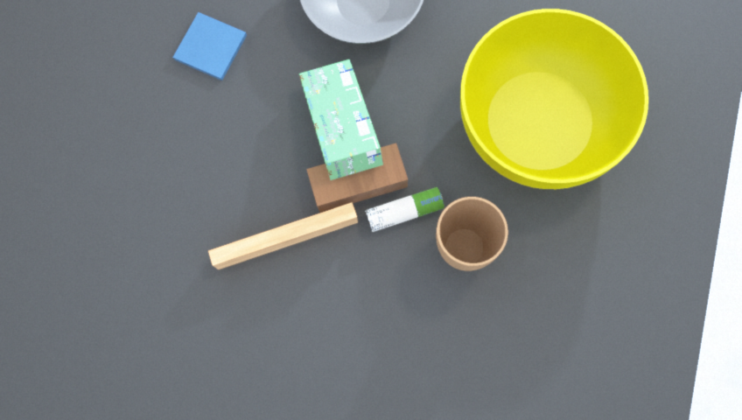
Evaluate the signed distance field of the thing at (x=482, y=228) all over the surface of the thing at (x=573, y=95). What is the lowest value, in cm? 3
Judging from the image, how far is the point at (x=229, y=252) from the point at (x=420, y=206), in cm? 18
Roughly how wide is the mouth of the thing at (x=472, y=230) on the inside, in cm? 5
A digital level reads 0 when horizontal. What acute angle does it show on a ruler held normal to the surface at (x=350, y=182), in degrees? 90
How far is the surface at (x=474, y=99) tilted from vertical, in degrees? 36
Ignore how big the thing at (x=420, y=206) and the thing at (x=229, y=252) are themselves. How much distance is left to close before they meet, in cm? 1
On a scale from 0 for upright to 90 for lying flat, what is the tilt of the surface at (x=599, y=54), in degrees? 19
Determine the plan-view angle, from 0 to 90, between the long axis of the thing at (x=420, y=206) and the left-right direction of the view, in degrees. 18
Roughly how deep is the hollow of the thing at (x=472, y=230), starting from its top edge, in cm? 7
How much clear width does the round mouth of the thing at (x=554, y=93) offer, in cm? 16
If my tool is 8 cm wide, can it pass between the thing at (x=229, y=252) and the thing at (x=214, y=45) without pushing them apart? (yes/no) yes
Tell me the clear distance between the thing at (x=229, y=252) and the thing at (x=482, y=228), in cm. 8
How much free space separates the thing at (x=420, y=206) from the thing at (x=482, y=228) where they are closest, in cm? 2
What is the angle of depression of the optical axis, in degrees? 76
